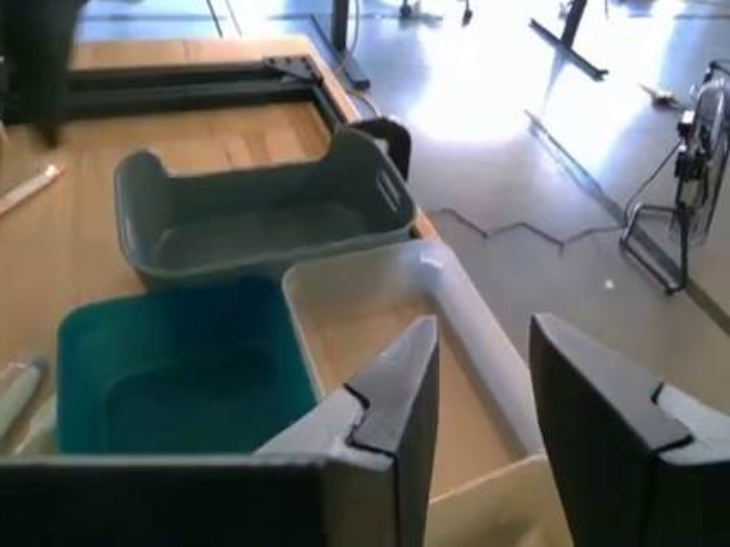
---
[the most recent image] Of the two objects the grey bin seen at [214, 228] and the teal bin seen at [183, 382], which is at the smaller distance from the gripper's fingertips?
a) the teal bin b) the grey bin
a)
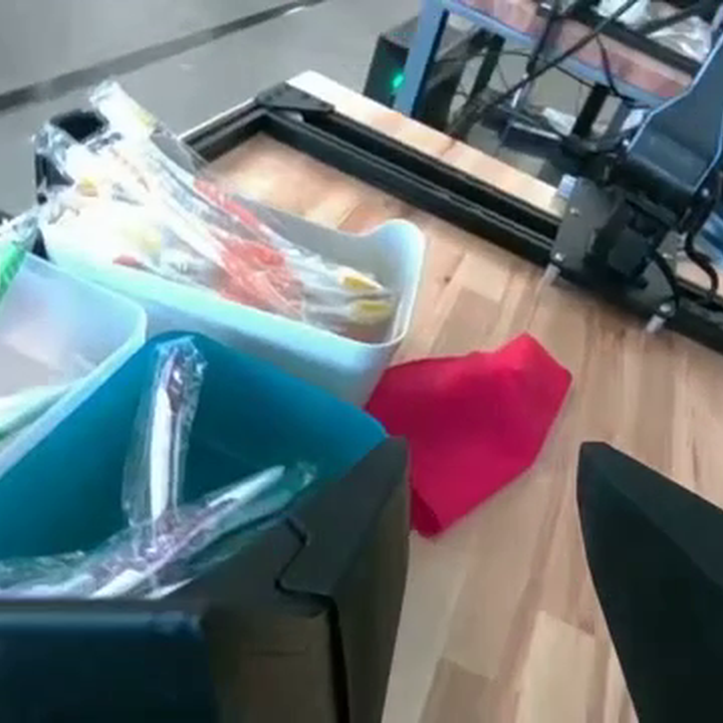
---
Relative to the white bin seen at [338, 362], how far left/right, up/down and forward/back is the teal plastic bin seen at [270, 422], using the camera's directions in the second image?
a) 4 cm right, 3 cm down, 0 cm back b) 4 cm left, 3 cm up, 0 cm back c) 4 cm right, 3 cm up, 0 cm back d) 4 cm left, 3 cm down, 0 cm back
d)
